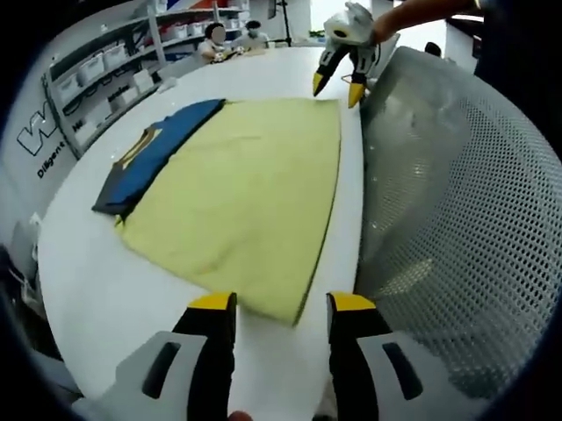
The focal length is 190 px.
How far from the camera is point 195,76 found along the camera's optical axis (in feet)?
2.58

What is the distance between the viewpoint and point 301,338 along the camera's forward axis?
0.363ft

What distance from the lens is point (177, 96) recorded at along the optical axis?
20.63 inches

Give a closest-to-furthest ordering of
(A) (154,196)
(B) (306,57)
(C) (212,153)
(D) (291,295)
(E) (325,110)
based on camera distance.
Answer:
(D) (291,295)
(A) (154,196)
(C) (212,153)
(E) (325,110)
(B) (306,57)

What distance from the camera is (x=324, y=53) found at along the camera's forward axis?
25.5 cm

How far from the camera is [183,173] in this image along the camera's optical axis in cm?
22.4

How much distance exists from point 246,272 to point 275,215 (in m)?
0.06

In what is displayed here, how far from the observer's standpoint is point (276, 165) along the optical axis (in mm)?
214

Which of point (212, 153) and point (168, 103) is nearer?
point (212, 153)

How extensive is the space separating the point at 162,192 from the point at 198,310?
0.19 m

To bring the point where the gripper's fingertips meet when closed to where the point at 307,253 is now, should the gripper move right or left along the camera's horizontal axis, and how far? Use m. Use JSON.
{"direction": "right", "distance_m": 0.021}

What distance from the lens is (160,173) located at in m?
0.23

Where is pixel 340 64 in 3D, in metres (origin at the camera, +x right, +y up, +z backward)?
(0.247, 0.650, -0.615)

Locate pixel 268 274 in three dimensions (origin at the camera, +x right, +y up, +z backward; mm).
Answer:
(-13, -51, -141)

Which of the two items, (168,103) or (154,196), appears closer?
(154,196)

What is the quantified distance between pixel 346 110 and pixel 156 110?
614 millimetres

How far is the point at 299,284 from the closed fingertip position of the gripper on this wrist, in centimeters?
1.8

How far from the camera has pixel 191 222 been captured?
0.576ft

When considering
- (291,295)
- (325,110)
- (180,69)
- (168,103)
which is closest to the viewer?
(291,295)

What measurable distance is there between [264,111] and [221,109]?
0.364 feet

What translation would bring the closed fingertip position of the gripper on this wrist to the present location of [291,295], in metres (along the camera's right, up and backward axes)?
(0.008, -0.013, -0.006)

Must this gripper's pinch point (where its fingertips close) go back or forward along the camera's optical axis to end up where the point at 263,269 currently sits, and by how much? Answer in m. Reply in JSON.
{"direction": "forward", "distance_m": 0.019}

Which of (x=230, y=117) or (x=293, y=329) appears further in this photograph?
(x=230, y=117)

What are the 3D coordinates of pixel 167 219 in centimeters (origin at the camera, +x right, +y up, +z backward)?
(-13.2, -1.1, -18.0)

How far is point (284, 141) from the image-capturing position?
0.24 metres

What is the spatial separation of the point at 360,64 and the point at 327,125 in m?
0.14

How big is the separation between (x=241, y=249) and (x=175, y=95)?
770mm
